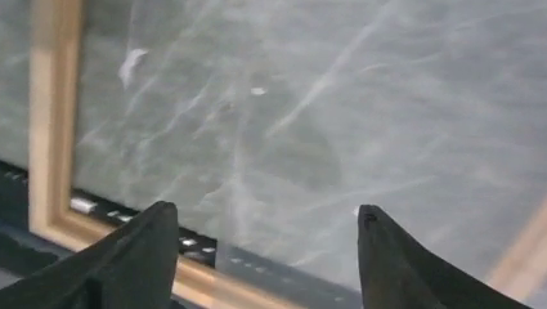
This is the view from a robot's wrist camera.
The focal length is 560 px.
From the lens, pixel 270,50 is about 326 millimeters away.
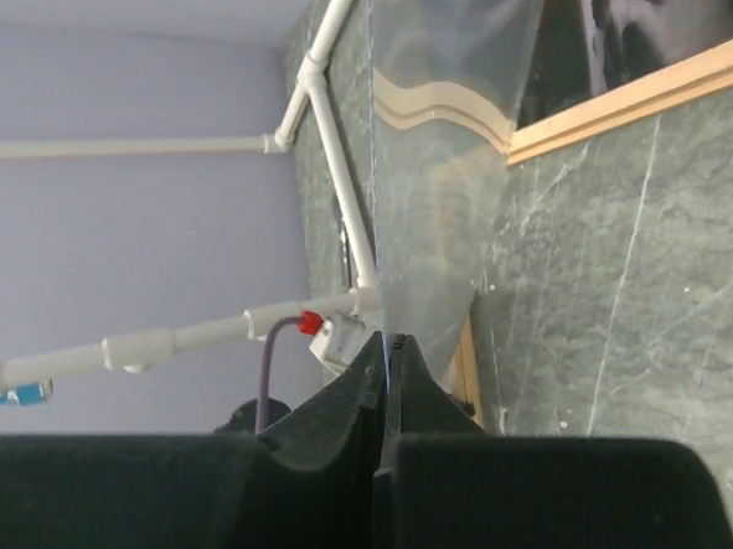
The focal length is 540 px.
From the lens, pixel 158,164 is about 915 millimeters away.
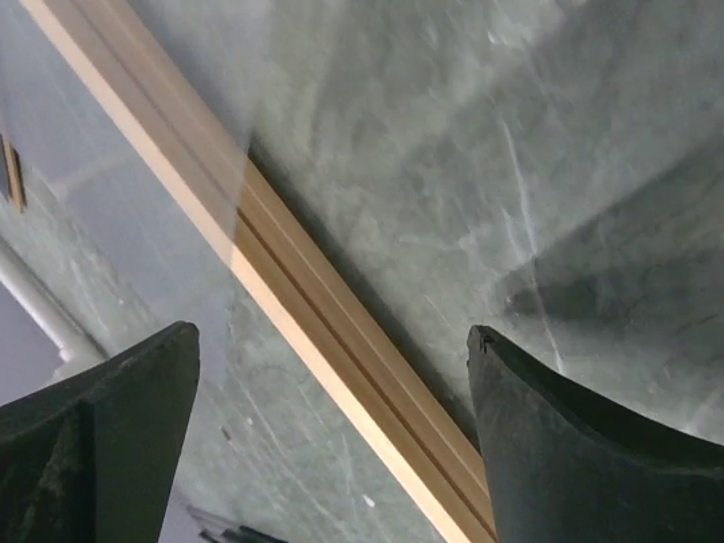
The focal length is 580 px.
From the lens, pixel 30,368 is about 872 millimeters away.
